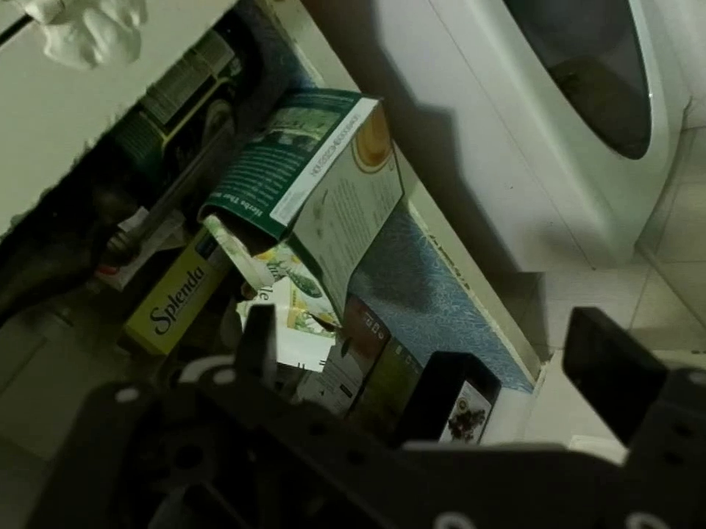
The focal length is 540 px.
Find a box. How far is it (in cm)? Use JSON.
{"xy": [297, 208], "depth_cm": 26.7}
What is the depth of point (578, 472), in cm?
9.0
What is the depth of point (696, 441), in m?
0.088
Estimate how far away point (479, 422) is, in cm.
50.2
